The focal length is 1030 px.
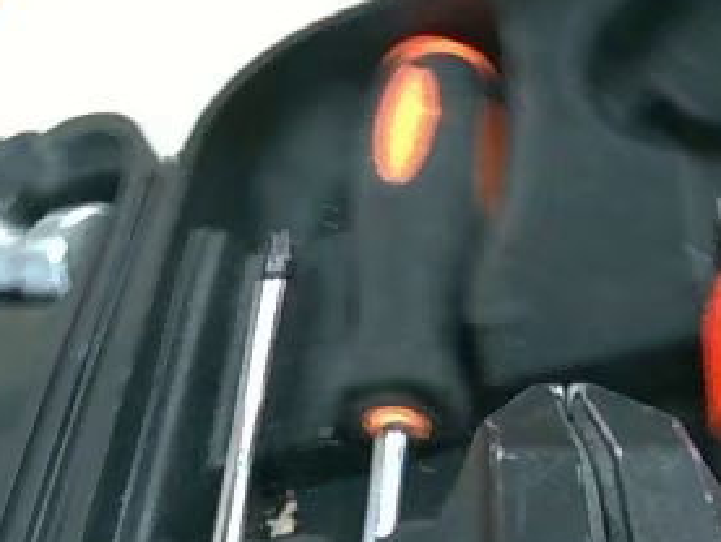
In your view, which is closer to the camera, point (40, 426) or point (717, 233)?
point (717, 233)

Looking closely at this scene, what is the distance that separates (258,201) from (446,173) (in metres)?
0.046

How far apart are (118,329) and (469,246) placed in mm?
62

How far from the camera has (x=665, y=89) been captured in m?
0.167

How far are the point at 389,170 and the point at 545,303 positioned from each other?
0.043 meters

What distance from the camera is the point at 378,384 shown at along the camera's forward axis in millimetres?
150

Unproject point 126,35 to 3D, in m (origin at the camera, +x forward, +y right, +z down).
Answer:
(0.344, -0.072, -0.073)

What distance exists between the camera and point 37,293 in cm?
22.2

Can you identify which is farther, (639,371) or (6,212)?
(6,212)

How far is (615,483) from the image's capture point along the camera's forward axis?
0.238 feet

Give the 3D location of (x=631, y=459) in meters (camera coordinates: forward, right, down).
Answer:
(0.074, 0.020, 0.014)

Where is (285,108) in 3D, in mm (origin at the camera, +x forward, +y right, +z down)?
(214, -14, -32)

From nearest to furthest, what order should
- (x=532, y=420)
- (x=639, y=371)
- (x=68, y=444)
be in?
(x=532, y=420), (x=639, y=371), (x=68, y=444)

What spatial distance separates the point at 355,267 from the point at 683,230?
0.054 m

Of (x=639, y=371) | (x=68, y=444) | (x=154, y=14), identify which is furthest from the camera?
(x=154, y=14)

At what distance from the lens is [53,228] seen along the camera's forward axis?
22.5cm

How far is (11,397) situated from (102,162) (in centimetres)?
6.2

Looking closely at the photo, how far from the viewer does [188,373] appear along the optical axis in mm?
172

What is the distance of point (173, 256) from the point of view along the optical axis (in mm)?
190

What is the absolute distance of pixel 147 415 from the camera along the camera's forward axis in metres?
0.169

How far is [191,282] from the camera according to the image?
0.186 meters

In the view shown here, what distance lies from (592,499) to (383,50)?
0.151 metres

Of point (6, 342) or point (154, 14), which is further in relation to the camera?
point (154, 14)
